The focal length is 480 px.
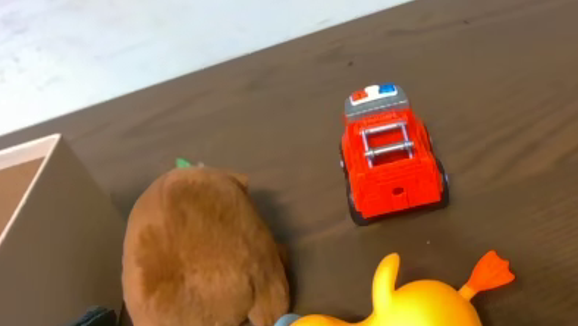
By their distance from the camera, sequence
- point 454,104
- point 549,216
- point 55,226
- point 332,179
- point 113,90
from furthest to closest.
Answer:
point 113,90, point 454,104, point 332,179, point 55,226, point 549,216

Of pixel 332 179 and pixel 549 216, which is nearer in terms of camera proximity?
pixel 549 216

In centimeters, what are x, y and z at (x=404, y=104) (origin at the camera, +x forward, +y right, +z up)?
(29.5, 7.3, 3.6)

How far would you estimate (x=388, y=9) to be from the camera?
0.579 metres

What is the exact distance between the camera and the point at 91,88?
597 mm

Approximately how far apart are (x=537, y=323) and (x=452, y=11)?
0.397 meters

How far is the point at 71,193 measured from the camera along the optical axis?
321mm

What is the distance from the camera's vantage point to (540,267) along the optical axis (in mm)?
246

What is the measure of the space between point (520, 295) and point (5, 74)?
58.0cm

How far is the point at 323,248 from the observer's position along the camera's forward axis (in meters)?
0.308

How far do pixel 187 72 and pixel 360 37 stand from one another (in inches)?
8.47

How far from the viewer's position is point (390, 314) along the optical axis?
0.206m

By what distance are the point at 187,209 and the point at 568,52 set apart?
351 millimetres

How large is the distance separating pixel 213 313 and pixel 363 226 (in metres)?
0.112

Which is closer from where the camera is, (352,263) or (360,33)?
(352,263)

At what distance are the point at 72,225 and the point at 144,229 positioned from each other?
9.0 centimetres

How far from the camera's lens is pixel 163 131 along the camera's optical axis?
50.0cm

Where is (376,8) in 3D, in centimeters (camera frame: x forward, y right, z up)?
(57.9, 10.8, 18.9)

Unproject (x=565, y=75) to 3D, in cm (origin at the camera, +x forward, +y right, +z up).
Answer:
(37.1, 22.8, 7.2)

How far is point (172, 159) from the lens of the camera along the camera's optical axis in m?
0.453

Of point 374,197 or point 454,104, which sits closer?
point 374,197

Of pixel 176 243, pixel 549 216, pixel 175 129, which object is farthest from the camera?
pixel 175 129

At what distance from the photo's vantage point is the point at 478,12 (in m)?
0.502
